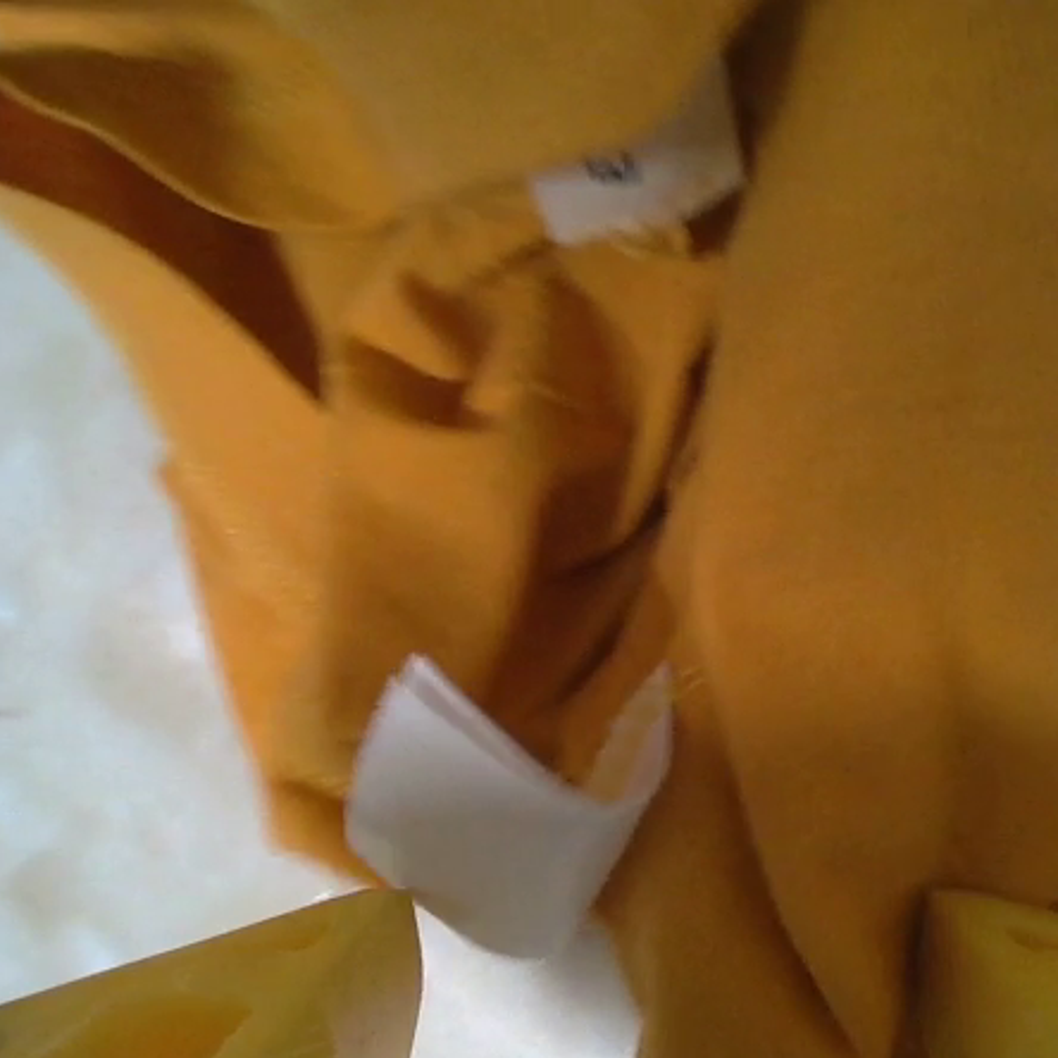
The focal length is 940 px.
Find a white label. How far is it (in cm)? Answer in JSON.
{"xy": [649, 184], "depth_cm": 7.4}
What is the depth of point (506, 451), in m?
0.096
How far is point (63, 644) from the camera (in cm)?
14.1
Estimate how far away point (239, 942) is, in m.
0.078
